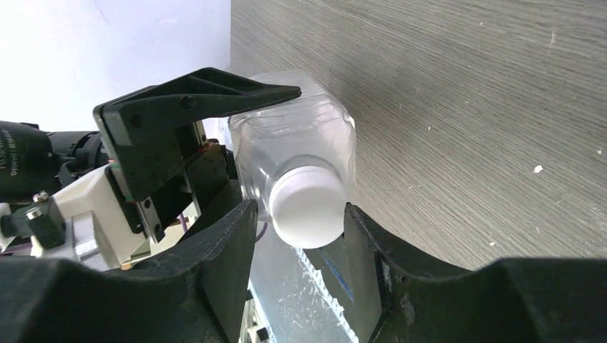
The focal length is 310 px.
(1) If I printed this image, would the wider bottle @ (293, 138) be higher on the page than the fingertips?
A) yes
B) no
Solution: A)
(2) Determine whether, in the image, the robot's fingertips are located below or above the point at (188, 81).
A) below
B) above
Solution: A)
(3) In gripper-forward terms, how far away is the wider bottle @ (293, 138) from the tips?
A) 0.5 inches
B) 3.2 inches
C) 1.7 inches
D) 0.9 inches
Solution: C)
